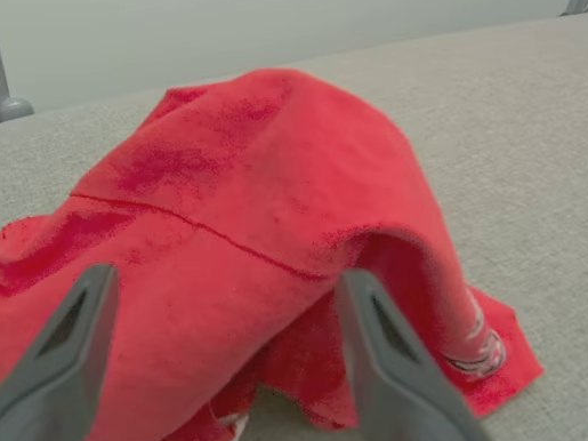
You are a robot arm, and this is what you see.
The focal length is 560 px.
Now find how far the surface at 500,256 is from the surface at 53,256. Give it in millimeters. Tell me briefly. Measured in 3D, the distance from the surface at 53,256 to the surface at 500,256 is 209 mm.
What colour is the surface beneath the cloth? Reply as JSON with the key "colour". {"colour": "grey"}
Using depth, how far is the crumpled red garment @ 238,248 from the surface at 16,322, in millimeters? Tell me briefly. Going straight from the crumpled red garment @ 238,248 to the surface at 16,322 covers 96 mm.
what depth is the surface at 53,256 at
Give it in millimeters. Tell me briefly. The depth of the surface at 53,256 is 189 mm.
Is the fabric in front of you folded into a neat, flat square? No, the fabric is crumpled in a loose heap.
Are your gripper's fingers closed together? No, they're apart.
